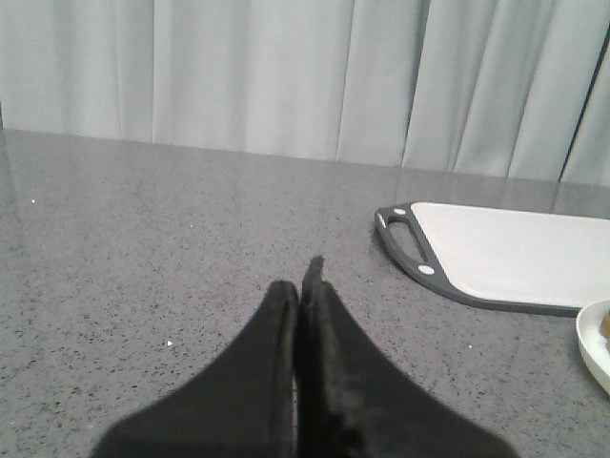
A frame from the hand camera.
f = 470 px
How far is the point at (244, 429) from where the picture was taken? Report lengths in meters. It's roughly 0.057 meters from the lens.
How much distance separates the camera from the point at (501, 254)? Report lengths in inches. Maybe 20.3 inches.
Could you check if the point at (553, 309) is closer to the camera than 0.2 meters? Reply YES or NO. NO
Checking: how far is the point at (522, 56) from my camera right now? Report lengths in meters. Looks like 0.754 meters.
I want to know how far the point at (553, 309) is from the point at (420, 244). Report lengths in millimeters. They're about 145 millimeters apart.
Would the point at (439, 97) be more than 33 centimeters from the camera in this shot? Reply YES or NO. YES
